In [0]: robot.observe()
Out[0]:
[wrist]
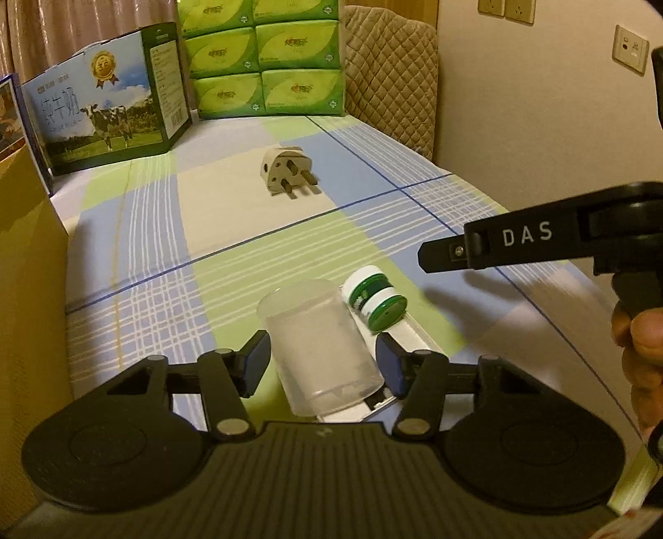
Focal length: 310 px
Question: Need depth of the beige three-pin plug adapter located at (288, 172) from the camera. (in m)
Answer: Its depth is about 0.303 m.

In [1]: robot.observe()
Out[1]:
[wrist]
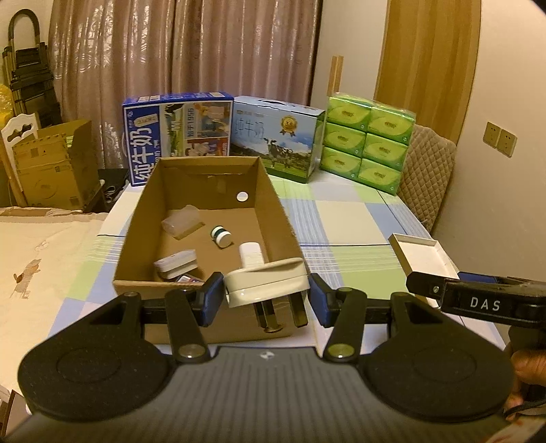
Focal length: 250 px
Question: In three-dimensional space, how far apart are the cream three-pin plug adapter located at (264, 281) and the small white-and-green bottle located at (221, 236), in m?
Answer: Close to 0.338 m.

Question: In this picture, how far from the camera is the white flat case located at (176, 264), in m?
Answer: Somewhere near 0.358 m.

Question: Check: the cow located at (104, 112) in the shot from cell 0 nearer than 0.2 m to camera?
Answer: no

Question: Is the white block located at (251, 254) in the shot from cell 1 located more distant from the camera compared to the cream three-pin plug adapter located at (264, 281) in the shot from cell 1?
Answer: yes

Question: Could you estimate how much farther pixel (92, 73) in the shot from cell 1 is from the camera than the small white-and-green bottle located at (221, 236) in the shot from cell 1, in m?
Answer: 0.752 m behind.

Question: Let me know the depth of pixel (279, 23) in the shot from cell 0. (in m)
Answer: Looks like 0.363 m.

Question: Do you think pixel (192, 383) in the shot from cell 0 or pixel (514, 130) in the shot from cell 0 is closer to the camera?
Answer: Pixel (192, 383) in the shot from cell 0 is nearer the lens.

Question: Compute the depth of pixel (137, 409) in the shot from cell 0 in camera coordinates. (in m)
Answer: Around 0.058 m.

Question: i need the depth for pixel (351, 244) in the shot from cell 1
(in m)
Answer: Approximately 0.523 m.

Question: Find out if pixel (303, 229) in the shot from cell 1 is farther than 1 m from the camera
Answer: no

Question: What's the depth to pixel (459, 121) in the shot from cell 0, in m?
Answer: 0.792 m or so.

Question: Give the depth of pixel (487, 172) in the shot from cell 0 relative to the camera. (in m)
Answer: Estimated at 0.781 m.

